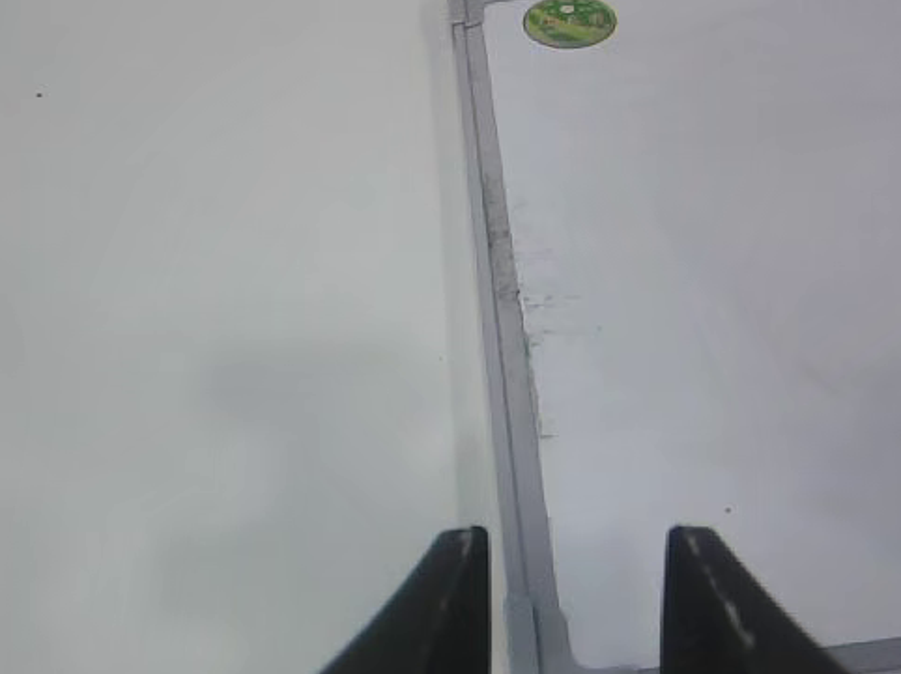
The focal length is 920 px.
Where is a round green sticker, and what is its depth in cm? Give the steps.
Pixel: (565, 23)
Endpoints: (524, 21), (615, 21)
Size in the image = 615 − 524 = 91 px
True size ≈ 5.4 cm
Depth = focal length × true size ÷ size in the image = 920 × 5.4 ÷ 91 = 54.6 cm
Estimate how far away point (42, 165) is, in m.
0.48
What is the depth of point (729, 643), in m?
0.09
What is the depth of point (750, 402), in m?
0.37
